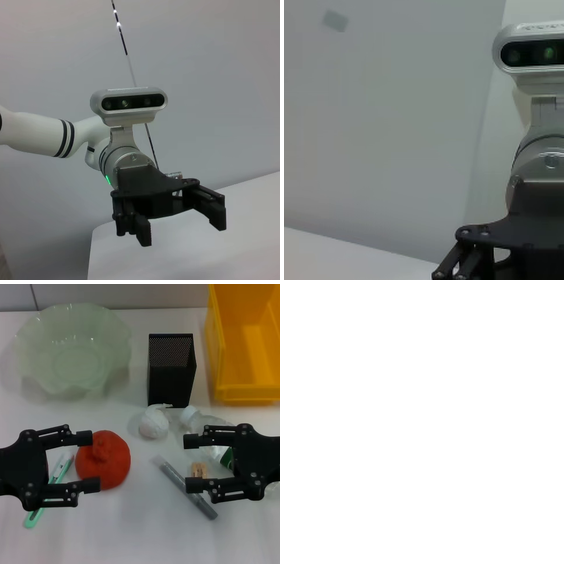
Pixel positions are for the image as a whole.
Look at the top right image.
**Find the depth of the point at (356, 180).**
Along the camera's viewing axis, the point at (356, 180) is 88.7 cm out.

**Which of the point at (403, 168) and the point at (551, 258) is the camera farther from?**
Of the point at (403, 168) and the point at (551, 258), the one sitting further away is the point at (403, 168).

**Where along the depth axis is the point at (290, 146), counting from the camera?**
The point at (290, 146) has a depth from the camera of 89.1 cm.

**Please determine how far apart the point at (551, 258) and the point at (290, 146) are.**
A straight line from the point at (551, 258) to the point at (290, 146) would be 57.5 cm long.

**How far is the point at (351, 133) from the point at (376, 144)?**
A string stretched from the point at (351, 133) to the point at (376, 144) would measure 3.5 cm.

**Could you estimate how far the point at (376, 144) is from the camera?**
Along the camera's viewing axis, the point at (376, 144) is 87.8 cm out.

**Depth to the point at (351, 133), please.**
The distance between the lens and the point at (351, 133) is 88.0 cm.

